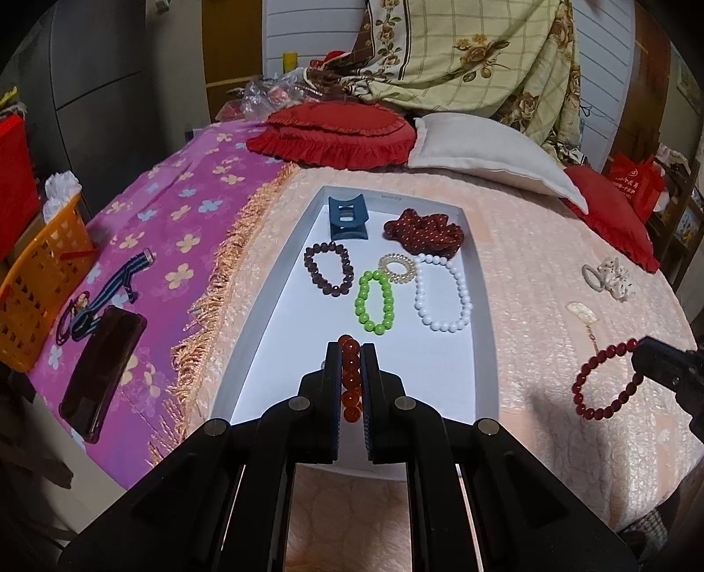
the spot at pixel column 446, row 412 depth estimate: 20.1 cm
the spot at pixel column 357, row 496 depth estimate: 15.6 cm
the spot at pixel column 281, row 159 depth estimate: 51.3 cm
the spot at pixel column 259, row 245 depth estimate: 32.9 cm
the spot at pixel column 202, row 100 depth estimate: 104.3 cm
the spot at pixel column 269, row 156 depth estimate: 52.6 cm
